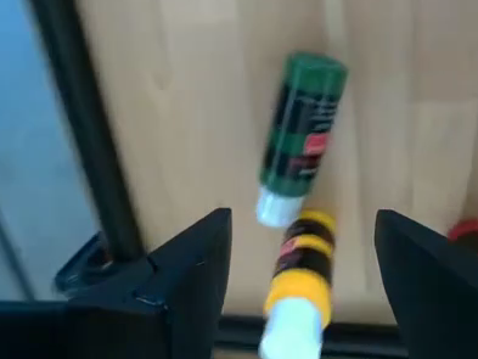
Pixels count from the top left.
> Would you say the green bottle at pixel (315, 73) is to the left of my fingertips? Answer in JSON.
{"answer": false}
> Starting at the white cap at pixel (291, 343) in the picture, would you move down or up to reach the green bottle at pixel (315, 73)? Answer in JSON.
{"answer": "up"}
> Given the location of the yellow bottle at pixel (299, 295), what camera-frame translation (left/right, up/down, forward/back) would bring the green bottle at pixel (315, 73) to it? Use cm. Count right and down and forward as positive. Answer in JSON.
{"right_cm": -0.8, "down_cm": 10.9, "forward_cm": -0.4}
